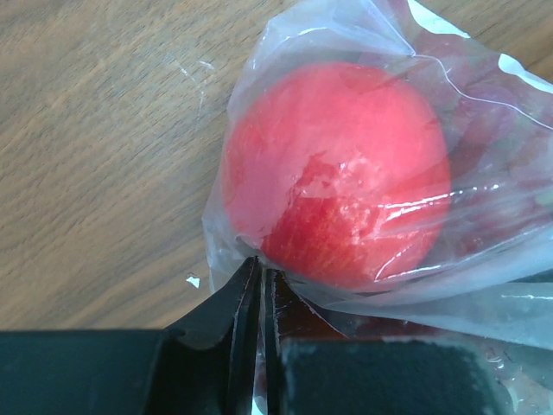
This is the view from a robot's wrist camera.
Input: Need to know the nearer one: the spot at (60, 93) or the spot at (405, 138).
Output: The spot at (405, 138)
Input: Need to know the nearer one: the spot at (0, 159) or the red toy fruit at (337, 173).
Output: The red toy fruit at (337, 173)
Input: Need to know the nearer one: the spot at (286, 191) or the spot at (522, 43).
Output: The spot at (286, 191)
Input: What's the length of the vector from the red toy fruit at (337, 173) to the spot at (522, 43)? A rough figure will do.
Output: 0.11 meters
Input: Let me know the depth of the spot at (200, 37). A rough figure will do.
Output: 0.14 meters
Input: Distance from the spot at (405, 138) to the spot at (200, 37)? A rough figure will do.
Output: 0.09 meters
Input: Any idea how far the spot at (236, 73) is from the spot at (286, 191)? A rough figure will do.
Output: 0.07 meters
